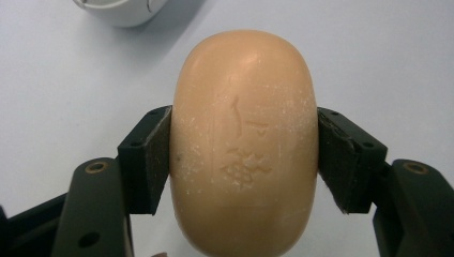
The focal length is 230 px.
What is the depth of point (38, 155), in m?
0.194
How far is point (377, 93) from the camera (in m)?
0.198
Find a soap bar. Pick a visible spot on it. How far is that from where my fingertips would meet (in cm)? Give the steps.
Where the fingertips would meet: pixel (237, 118), depth ≈ 10.8 cm
Soap bar: pixel (244, 131), depth ≈ 7.5 cm
Forward = object depth − fingertip depth = 7.5 − 10.8 = -3.3 cm
Right of the fingertips ≈ 0.1 cm
Down from the fingertips ≈ 0.5 cm
Straight-line distance = √(forward² + right² + down²) = √((-3.3)² + 0.1² + 0.5²) = 3.3 cm
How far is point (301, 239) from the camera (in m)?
0.178
